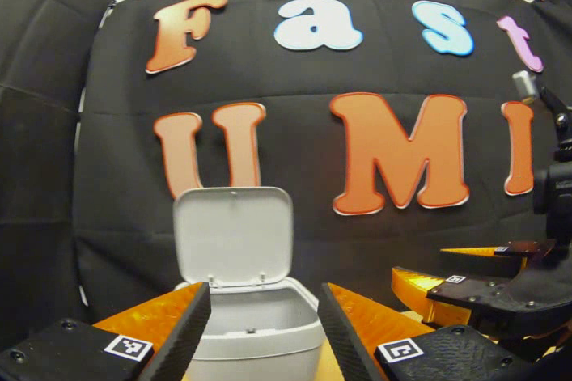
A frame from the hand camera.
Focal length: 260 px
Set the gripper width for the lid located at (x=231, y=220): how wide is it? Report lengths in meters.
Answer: approx. 0.216 meters
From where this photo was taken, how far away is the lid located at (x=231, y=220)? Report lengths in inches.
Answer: approx. 17.7 inches
